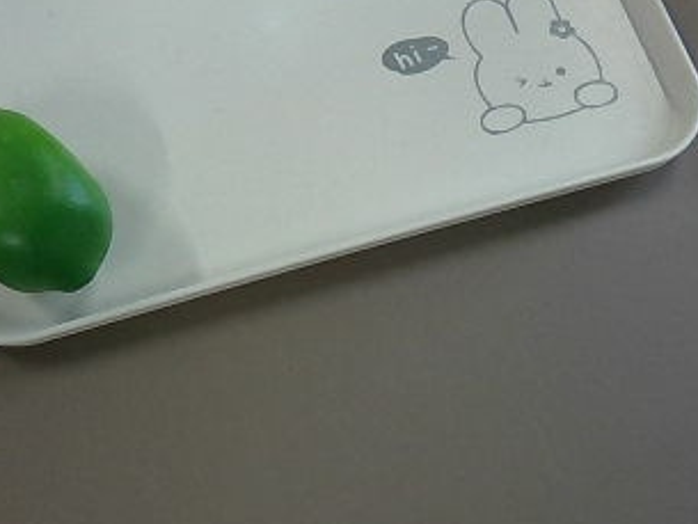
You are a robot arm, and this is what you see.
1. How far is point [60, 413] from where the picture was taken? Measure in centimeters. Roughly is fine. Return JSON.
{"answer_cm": 37}
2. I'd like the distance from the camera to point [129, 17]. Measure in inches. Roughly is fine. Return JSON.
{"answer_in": 17}
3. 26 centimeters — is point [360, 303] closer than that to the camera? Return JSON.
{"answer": false}
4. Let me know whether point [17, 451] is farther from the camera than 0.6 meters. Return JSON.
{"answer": false}
